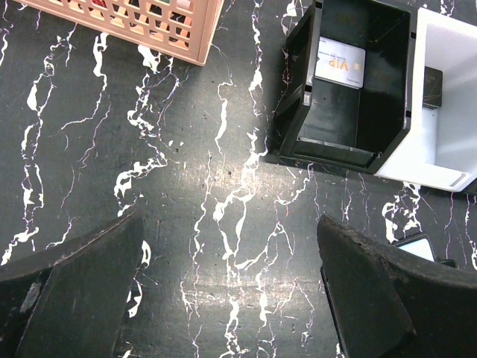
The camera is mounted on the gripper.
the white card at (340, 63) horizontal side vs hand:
Right.
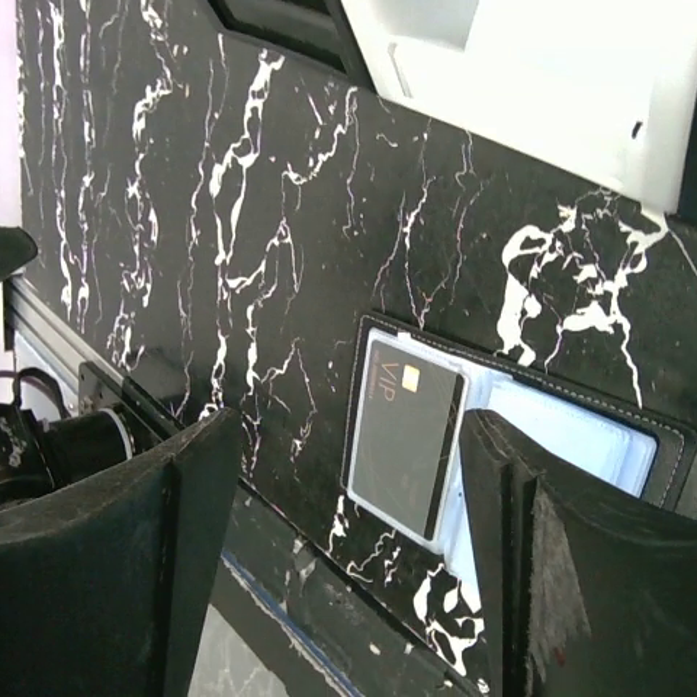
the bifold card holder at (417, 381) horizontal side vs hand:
Right.
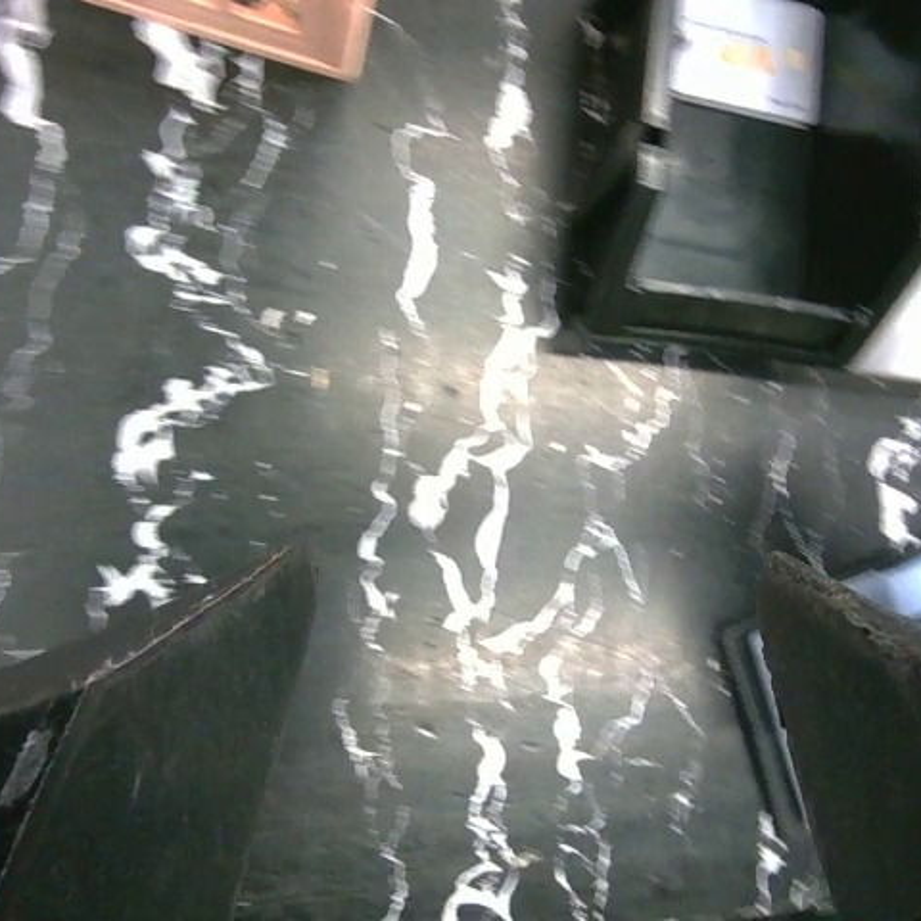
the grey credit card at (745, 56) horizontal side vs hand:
Right.
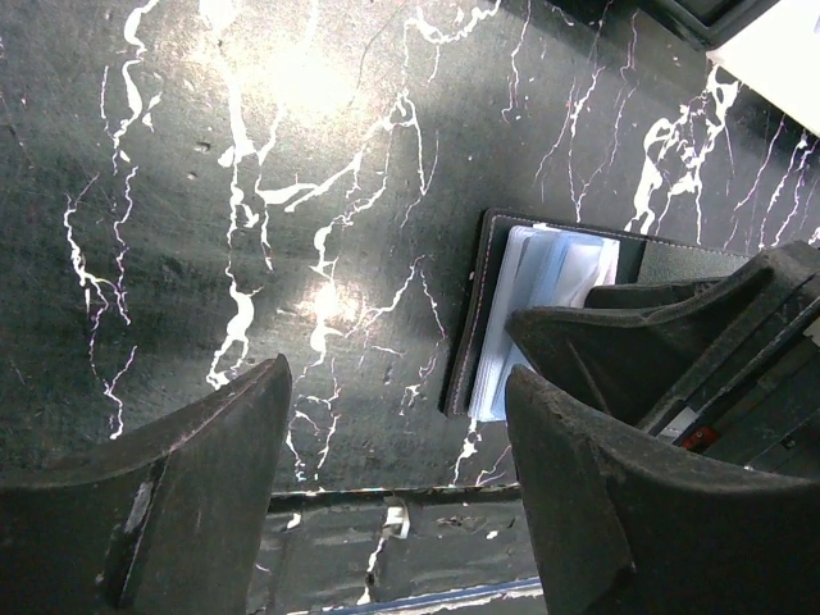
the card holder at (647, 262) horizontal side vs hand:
Right.
